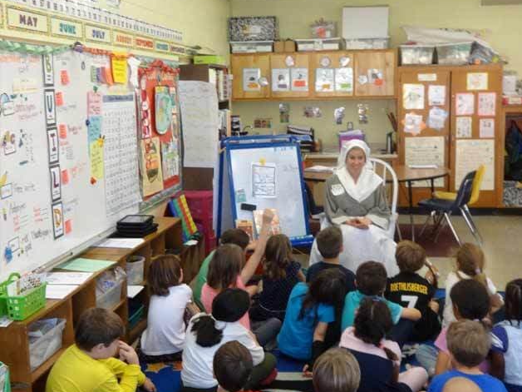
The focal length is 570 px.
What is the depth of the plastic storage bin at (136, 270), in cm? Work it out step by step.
Edges: (136, 255), (134, 285)
True size ≈ 20.4 cm
Size in pixels = √((136 - 134)² + (285 - 255)²) = 30 px
Distance from the camera = focal length · true size / size in pixels = 570 · 20.4 / 30 = 387.6 cm
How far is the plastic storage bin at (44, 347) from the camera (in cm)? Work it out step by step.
Edges: (39, 320), (39, 367)
True size ≈ 22.5 cm
Size in pixels = 367 - 320 = 47 px
Distance from the camera = focal length · true size / size in pixels = 570 · 22.5 / 47 = 272.9 cm
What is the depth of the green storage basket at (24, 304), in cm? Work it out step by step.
Edges: (7, 310), (45, 296)
True size ≈ 18.3 cm
Size in pixels = √((45 - 7)² + (310 - 296)²) = 40 px
Distance from the camera = focal length · true size / size in pixels = 570 · 18.3 / 40 = 260.8 cm
